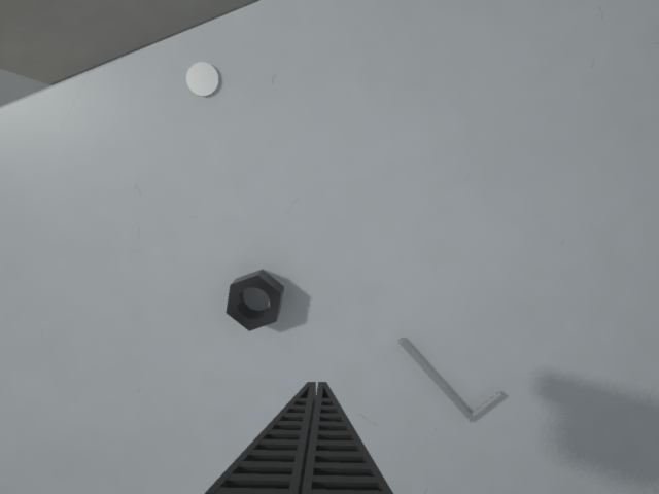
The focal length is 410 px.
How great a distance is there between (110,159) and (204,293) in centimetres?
10.3

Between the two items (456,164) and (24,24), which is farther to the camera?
(24,24)

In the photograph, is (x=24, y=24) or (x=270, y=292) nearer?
(x=270, y=292)

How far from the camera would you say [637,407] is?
0.281 metres

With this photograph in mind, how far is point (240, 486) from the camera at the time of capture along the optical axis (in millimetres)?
93

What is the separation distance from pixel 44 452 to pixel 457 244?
32.3 centimetres

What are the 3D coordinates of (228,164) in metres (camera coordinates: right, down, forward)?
(-0.064, -0.052, 0.257)

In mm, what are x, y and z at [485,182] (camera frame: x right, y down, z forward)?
(98, -40, 257)

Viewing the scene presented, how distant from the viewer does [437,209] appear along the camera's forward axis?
0.261 m

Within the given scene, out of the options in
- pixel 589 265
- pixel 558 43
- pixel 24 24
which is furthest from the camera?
pixel 24 24

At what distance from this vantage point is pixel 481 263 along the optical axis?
0.873ft

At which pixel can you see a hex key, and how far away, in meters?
(446, 388), 0.276 meters

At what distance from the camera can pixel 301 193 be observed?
10.23 inches

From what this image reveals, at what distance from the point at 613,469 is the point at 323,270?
0.250m

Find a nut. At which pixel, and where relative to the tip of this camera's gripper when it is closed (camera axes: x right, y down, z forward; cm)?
[247, 313], offset (-4.8, -1.3, 11.7)

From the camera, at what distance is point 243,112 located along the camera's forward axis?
252 mm

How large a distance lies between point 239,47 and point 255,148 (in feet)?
0.196

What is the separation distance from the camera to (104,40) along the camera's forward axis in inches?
35.45

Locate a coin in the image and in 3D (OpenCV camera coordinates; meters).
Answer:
(203, 78), at (-0.076, -0.102, 0.247)

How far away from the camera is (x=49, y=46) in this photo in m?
0.847
